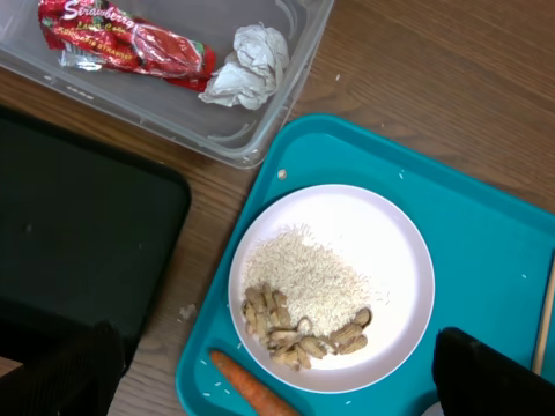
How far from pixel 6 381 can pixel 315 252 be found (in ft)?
0.965

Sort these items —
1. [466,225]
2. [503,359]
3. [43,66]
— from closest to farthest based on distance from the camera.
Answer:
[503,359] < [43,66] < [466,225]

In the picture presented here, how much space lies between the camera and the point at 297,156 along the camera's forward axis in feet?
1.149

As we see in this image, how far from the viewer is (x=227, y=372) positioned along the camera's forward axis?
33.2cm

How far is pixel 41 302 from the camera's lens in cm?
33.0

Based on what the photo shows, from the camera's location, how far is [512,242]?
36.8 cm

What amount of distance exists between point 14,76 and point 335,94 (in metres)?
0.291

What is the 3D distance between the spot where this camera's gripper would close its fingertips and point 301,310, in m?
0.248

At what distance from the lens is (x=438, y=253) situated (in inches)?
14.23

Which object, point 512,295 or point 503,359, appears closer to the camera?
point 503,359

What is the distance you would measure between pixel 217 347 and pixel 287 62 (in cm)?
25.8

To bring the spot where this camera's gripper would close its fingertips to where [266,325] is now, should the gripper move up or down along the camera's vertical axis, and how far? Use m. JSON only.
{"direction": "down", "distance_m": 0.069}

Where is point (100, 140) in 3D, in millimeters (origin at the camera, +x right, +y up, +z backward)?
(-160, 61, -338)

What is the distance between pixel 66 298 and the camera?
33.2cm

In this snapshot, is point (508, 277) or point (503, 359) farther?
point (508, 277)

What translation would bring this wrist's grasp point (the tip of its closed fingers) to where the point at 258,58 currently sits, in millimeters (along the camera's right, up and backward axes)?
(-15, 151, -199)

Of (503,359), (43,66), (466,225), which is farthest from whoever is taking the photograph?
(466,225)

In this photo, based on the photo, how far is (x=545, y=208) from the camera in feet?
1.229

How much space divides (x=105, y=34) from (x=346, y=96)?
8.48 inches

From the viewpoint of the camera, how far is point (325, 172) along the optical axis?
0.352 meters

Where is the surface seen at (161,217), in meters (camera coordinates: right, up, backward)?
(-0.105, -0.009, -0.340)

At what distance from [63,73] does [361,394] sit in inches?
15.80

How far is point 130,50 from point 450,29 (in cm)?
30.2

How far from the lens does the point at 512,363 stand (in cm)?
7.2

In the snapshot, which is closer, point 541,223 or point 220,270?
point 220,270

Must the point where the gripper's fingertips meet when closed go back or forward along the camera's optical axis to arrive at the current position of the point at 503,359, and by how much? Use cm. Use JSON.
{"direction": "back", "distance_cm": 2.2}

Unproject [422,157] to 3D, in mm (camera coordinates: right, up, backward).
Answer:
(135, 47, -349)
